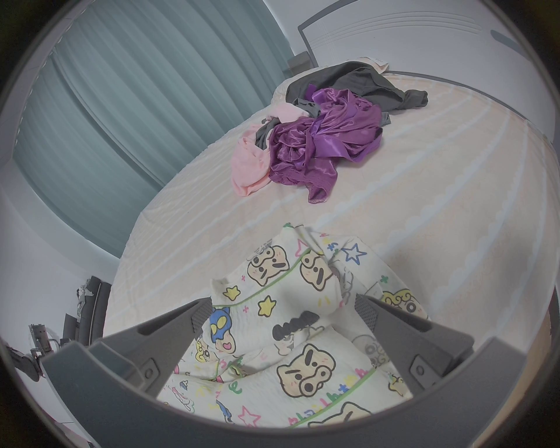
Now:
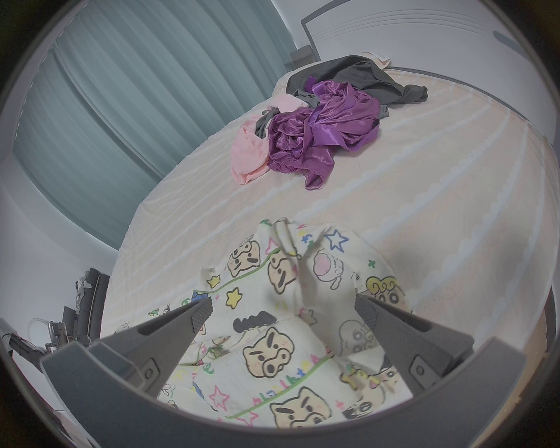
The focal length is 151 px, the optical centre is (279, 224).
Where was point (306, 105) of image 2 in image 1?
[307, 114]
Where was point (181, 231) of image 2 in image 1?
[182, 244]
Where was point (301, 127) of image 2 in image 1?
[302, 137]
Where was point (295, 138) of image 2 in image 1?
[296, 149]
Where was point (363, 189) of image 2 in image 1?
[368, 202]
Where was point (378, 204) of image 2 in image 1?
[383, 219]
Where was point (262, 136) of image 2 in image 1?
[263, 147]
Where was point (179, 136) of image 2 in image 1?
[179, 145]
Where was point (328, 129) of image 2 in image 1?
[331, 140]
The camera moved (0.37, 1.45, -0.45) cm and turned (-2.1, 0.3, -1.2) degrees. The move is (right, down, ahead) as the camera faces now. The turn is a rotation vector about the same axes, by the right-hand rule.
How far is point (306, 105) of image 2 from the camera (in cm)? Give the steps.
Same point in image 1: (307, 114)
Lens distortion: too large to triangulate
Depth ≈ 26.9 cm
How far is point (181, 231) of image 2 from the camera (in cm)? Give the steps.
Same point in image 1: (182, 244)
Lens distortion: too large to triangulate
Depth ≈ 35.5 cm
